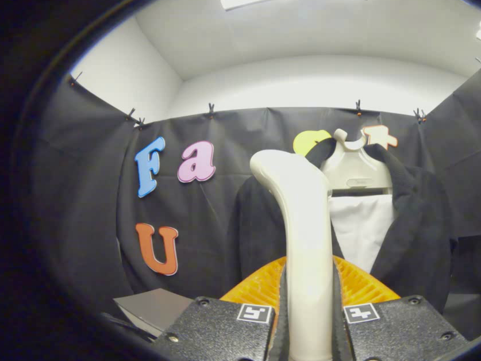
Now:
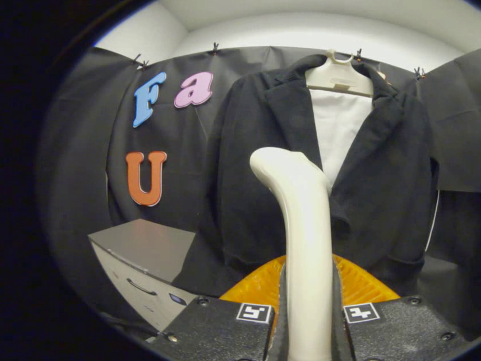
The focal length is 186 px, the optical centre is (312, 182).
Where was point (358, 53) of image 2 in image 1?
[357, 106]
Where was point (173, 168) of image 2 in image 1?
[186, 244]
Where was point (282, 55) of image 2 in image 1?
[281, 118]
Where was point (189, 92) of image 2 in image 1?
[192, 166]
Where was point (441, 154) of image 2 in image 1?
[454, 202]
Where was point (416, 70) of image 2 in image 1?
[416, 113]
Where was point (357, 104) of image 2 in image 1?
[378, 210]
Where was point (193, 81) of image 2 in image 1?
[194, 152]
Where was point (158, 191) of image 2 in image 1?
[174, 263]
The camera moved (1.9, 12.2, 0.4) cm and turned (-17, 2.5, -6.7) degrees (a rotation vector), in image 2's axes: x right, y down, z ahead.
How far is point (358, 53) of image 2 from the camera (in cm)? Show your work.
Match in image 1: (357, 106)
Lens distortion: too large to triangulate
Depth by eye ≈ 75.4 cm
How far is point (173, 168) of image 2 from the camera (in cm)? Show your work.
Match in image 1: (186, 244)
Lens distortion: too large to triangulate
Depth by eye ≈ 63.3 cm
